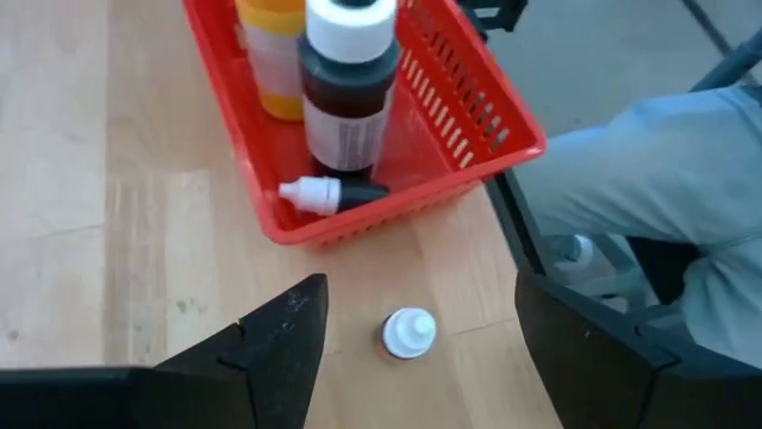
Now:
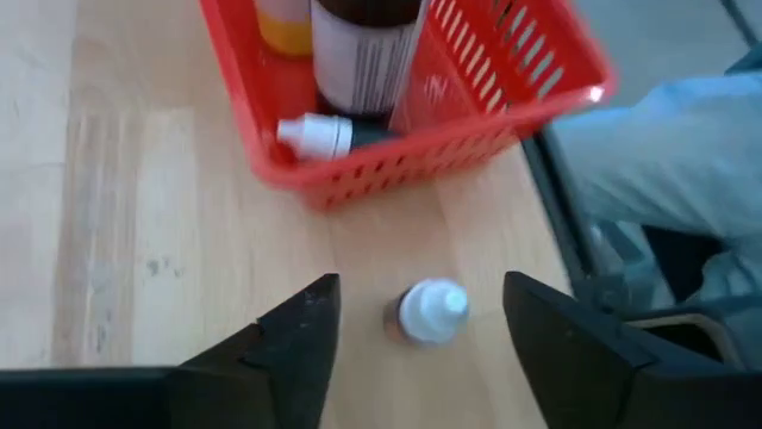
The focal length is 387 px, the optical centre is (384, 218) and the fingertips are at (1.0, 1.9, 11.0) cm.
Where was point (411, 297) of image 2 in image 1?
[391, 323]
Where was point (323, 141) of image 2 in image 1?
[316, 197]
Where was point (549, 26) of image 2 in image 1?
[495, 95]
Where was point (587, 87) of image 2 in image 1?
[525, 149]
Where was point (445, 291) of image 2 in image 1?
[415, 318]
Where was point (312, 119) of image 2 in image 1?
[307, 181]
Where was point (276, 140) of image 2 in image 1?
[278, 198]
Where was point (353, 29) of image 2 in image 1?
[335, 116]
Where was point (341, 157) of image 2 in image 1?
[331, 210]
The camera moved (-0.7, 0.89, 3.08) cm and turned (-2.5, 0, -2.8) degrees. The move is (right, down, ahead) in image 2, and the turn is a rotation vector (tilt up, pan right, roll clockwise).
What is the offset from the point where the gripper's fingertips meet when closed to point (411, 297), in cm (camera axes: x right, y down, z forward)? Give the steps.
Same point in image 1: (391, 323)
Lens distortion: small
Corrected for the turn = (391, 323) rotated by (2.5, 0, 2.8) degrees = (386, 305)
Parallax in x = 386 − 411 = -25 px
Pixels from centre = 386 − 384 = 2 px
Depth = (focal length × move right − pixels from centre × move ahead) / parallax = (387 × (-0.7) − 2 × 3.08) / (-25) = (-270.9 − 6.16) / (-25) = -277.06 / (-25) = 11.1 cm
Right of the camera = (x − centre x) × depth / focal length = (411 − 384) × 11.1 / 387 = 0.8 cm
Down from the camera = (y − centre y) × depth / focal length = (297 − 218) × 11.1 / 387 = 2.3 cm
From the fingertips = (right, down, depth) − fingertips = (0.8, 2.3, 11.1) − (1.0, 1.9, 11.0) = (-0.2, 0.4, 0.1) cm
Would the fingertips close on that exact spot? yes
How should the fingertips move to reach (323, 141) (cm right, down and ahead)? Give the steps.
Same point in image 1: (316, 197)
Lens distortion: small
Corrected for the turn = (316, 197) rotated by (2.5, 0, 2.8) degrees = (317, 177)
Parallax in y = 177 − 141 = 36 px
Pixels from centre = 177 − 218 = -41 px
Depth = (focal length × move down − pixels from centre × move ahead) / parallax = (387 × 0.89 − (-41) × 3.08) / 36 = (344.43 − (-126.28)) / 36 = 470.71 / 36 = 13.1 cm
Right of the camera = (x − centre x) × depth / focal length = (323 − 384) × 13.1 / 387 = -2.1 cm
Down from the camera = (y − centre y) × depth / focal length = (141 − 218) × 13.1 / 387 = -2.6 cm
From the fingertips = (right, down, depth) − fingertips = (-2.1, -2.6, 13.1) − (1.0, 1.9, 11.0) = (-3.1, -4.5, 2.1) cm
Would the fingertips close on that exact spot? no
